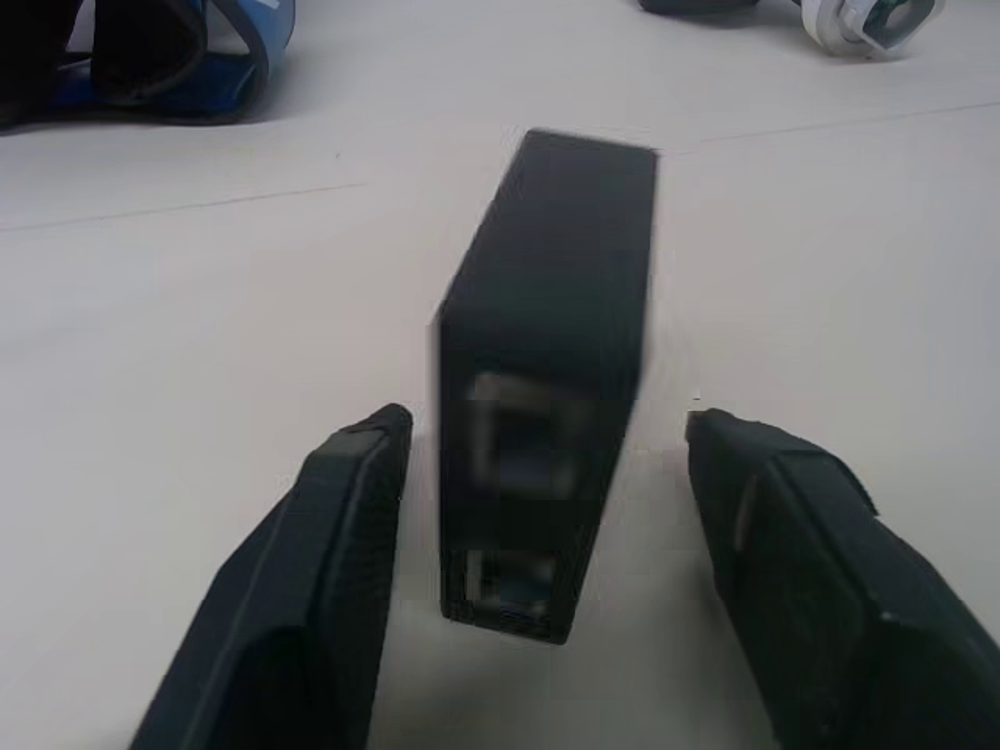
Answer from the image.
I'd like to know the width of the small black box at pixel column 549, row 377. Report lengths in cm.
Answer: 2.1 cm.
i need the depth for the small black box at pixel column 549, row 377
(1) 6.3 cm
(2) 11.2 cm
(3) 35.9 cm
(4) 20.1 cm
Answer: 1
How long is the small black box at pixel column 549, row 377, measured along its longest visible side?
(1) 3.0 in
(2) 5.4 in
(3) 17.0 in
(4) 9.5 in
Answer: 1
